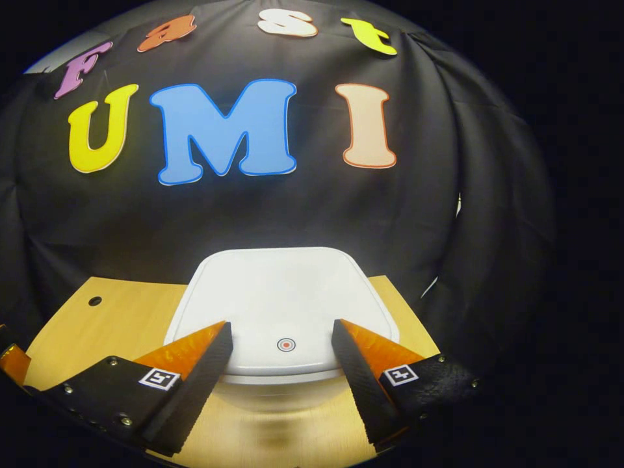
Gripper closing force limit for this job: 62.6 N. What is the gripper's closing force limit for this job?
62.6 N

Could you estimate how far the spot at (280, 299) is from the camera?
roughly 8.0in

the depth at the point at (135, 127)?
roughly 12.0in

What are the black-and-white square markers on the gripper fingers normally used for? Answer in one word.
Tracking

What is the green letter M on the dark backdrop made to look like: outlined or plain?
The M is blue, not green; it's outlined.

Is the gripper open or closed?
The gripper is open.

